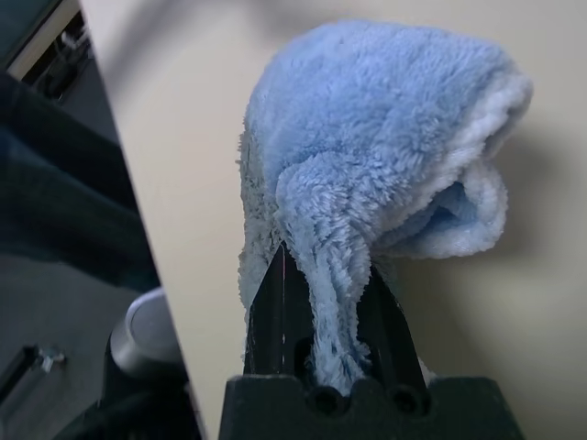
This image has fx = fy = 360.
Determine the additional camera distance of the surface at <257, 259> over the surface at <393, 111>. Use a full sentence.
Compared with the surface at <393, 111>, the surface at <257, 259> is farther from the lens by 1.2 inches.
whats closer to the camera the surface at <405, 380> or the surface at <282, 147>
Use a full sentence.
In the comparison between the surface at <405, 380> and the surface at <282, 147>, the closer to the camera is the surface at <405, 380>.
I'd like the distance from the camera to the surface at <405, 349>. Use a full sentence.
The estimated depth of the surface at <405, 349> from the camera is 3.1 inches.
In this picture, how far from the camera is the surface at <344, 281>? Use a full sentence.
From the look of it, the surface at <344, 281> is 3.2 inches from the camera.
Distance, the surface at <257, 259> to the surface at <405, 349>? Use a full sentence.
Going straight from the surface at <257, 259> to the surface at <405, 349> covers 2.2 inches.
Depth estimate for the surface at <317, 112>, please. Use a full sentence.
Along the camera's viewing axis, the surface at <317, 112> is 3.7 inches out.
